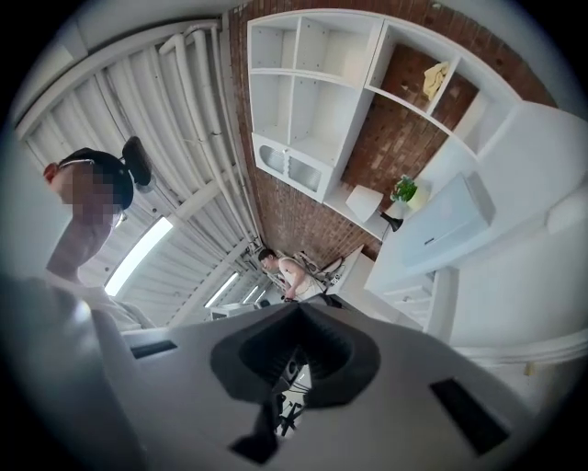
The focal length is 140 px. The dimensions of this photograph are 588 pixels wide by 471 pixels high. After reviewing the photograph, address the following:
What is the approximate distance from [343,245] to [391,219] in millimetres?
990

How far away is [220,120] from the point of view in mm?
1080

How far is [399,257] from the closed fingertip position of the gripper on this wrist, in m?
0.68

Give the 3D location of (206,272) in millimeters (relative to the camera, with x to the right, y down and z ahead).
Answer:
(-2192, 940, 2897)

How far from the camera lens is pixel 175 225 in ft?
4.71

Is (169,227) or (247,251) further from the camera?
(247,251)

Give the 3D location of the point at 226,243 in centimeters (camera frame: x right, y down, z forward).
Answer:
(-167.5, 23.1, 303.2)

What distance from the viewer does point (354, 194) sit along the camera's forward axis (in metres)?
0.77

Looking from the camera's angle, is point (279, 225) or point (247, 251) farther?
point (247, 251)

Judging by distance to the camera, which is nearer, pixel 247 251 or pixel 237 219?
pixel 237 219

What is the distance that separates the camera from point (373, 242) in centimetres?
134.4

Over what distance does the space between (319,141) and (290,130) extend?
0.768 feet

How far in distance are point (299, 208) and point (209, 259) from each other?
2.41 meters

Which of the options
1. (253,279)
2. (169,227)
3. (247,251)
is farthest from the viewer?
(253,279)

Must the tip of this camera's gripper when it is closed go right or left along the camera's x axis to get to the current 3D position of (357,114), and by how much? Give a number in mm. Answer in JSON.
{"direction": "right", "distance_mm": 272}

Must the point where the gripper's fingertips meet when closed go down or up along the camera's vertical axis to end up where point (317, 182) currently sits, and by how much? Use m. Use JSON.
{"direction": "up", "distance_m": 0.378}

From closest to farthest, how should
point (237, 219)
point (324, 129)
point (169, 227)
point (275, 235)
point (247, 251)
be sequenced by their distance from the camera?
1. point (324, 129)
2. point (169, 227)
3. point (237, 219)
4. point (275, 235)
5. point (247, 251)

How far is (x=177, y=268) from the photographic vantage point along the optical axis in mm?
2045

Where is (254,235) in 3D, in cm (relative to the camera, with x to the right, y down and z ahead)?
(-101.1, 5.7, 310.5)

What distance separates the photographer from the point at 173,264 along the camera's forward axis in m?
1.91

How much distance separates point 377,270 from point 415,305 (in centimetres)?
27.5

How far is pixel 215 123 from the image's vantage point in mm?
1015

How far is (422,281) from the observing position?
390 mm

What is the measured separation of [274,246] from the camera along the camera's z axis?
3660 mm

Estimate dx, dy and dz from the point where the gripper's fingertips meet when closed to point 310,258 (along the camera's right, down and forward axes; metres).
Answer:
(0.264, 0.430, 2.578)

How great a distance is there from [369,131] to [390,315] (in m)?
1.58

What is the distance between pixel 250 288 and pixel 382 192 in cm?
478.4
